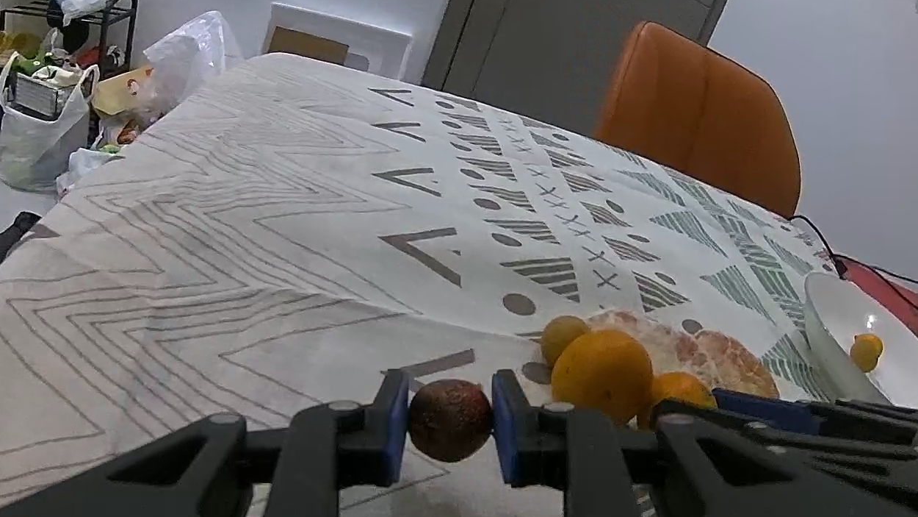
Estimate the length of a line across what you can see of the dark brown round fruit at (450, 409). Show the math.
Actual size ≈ 2.1 cm
Endpoints: (450, 379), (450, 462)
Size in pixels = 462 - 379 = 83 px
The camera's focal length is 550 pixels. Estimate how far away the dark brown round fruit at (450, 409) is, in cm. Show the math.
Distance from the camera = focal length · actual size / size in pixels = 550 · 2.1 / 83 = 13.9 cm
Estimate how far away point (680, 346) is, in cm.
26.8
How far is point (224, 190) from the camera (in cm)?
27.2
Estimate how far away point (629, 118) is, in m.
0.767
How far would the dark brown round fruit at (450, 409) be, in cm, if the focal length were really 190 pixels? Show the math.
Distance from the camera = focal length · actual size / size in pixels = 190 · 2.1 / 83 = 4.8 cm
